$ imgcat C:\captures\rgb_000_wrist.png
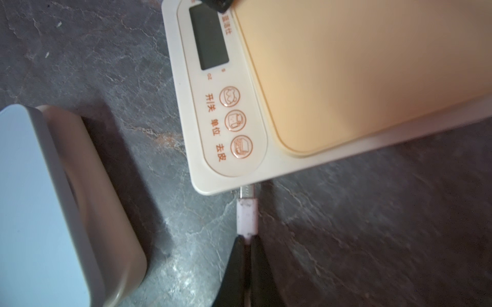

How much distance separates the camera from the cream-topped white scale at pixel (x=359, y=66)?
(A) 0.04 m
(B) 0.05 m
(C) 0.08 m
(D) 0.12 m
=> C
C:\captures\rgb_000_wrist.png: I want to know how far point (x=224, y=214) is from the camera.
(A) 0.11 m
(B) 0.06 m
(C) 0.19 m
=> A
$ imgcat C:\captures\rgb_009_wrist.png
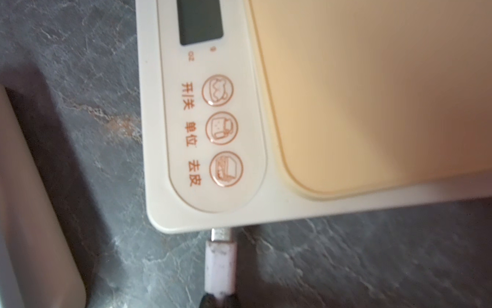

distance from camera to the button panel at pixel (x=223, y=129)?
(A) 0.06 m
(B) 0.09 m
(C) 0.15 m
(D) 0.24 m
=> B
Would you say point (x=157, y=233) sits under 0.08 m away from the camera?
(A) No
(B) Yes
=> A
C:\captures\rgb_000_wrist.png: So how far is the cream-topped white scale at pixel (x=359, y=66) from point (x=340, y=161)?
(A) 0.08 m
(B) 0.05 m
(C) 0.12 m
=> B
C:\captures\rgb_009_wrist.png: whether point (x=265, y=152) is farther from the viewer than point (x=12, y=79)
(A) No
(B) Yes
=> A
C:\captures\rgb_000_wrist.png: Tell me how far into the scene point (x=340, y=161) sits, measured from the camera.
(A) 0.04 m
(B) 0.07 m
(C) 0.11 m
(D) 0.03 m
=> C
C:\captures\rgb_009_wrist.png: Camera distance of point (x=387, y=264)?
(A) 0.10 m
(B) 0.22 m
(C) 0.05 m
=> A
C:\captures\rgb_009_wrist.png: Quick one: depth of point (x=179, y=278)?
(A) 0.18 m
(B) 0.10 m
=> B
